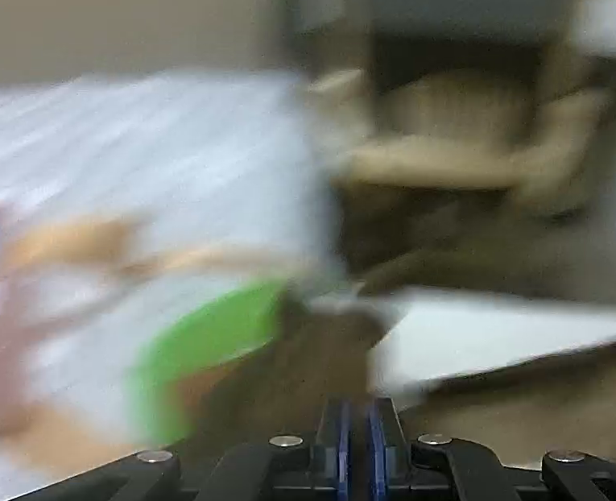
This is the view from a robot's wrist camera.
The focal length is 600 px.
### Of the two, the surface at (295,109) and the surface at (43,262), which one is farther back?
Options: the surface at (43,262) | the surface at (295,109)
the surface at (295,109)

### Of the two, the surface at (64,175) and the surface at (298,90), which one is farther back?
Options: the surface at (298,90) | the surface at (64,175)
the surface at (298,90)

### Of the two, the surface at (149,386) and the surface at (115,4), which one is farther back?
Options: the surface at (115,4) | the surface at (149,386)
the surface at (115,4)

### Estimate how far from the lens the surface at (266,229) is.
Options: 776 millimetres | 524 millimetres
524 millimetres

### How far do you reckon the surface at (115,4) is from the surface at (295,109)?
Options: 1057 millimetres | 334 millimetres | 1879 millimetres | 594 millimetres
594 millimetres

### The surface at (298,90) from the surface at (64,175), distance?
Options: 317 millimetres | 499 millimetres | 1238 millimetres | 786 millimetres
499 millimetres

